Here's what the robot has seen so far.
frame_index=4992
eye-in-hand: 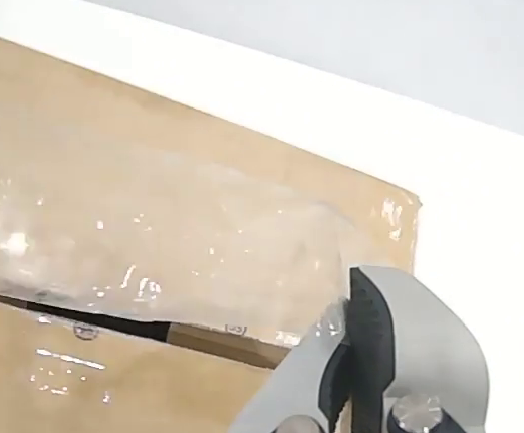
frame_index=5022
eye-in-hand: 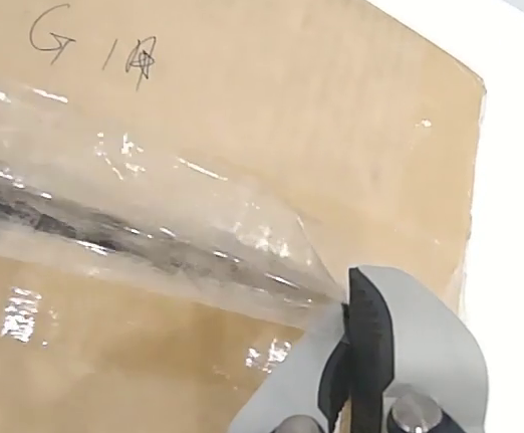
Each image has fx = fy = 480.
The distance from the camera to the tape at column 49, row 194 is 15 cm.
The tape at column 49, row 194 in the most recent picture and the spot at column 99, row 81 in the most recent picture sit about 4 cm from each other.
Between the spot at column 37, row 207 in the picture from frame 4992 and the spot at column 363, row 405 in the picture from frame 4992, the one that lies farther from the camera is the spot at column 37, row 207 in the picture from frame 4992.
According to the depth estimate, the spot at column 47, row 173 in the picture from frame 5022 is 15 cm from the camera.
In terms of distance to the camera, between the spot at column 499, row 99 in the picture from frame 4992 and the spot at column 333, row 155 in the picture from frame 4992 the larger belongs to the spot at column 499, row 99 in the picture from frame 4992.
